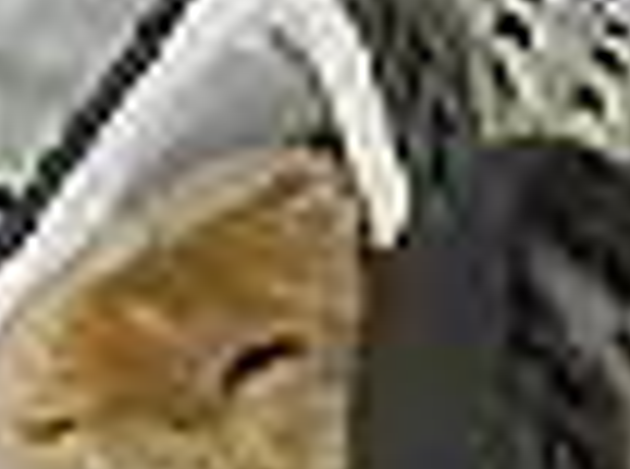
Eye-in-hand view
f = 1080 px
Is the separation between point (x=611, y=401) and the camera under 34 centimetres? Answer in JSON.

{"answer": true}

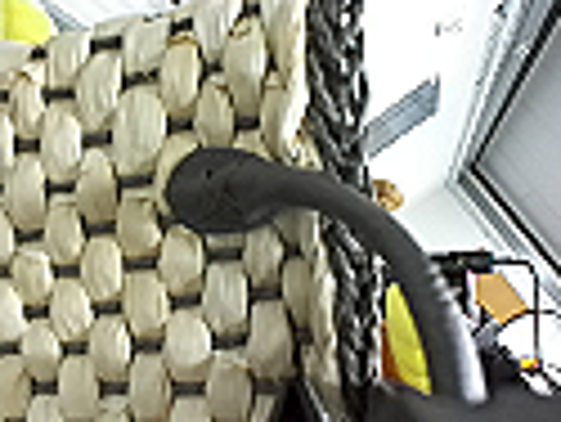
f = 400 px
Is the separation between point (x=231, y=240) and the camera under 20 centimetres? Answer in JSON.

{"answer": true}

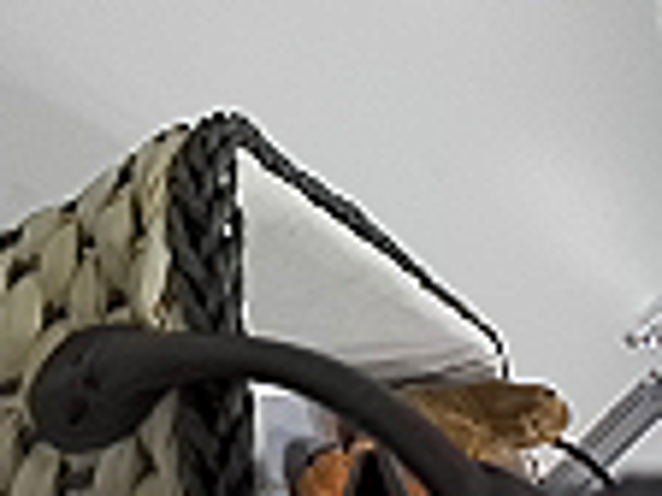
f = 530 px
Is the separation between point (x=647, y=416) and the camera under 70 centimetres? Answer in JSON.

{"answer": false}

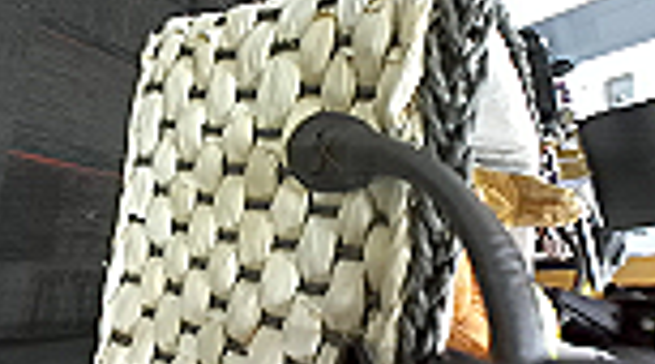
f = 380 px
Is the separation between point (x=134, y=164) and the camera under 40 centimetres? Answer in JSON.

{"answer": true}

